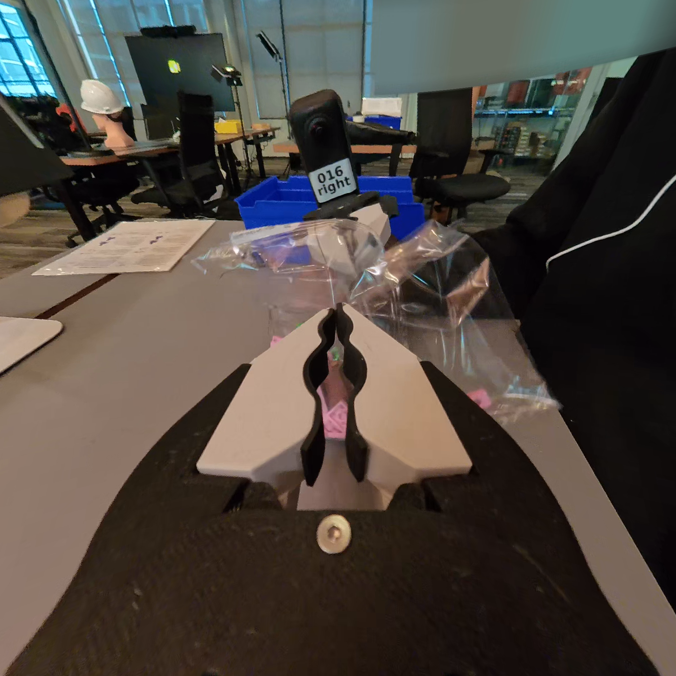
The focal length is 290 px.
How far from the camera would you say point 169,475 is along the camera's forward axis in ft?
0.207

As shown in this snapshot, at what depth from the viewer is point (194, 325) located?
36.0cm

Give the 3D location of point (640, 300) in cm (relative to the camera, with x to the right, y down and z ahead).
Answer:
(21.2, -2.6, 20.3)

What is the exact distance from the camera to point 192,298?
0.413 m

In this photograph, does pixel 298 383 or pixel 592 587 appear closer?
pixel 592 587

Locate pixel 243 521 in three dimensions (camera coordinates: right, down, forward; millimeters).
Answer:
(-17, 33, 52)

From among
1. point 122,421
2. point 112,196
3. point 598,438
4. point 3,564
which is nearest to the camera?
point 3,564

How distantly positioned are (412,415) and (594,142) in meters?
0.353

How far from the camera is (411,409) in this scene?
0.260 ft

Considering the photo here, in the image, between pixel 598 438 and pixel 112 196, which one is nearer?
pixel 598 438

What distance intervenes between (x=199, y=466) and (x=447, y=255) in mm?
143

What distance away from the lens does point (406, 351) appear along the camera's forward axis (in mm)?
101

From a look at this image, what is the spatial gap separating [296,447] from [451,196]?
2069 mm

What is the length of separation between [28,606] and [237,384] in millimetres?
199

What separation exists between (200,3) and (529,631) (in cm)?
789.4

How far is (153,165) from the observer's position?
6.621 feet

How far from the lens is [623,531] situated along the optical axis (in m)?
0.179

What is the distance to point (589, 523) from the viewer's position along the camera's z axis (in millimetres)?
183

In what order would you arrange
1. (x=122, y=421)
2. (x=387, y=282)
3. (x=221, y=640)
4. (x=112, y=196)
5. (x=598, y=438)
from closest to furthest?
(x=221, y=640) < (x=387, y=282) < (x=598, y=438) < (x=122, y=421) < (x=112, y=196)

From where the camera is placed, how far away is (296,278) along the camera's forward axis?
0.145 m

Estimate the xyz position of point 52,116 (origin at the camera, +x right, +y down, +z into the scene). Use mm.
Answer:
(-1729, -1344, 1761)

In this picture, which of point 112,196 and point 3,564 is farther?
point 112,196

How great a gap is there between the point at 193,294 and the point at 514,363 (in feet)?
1.383
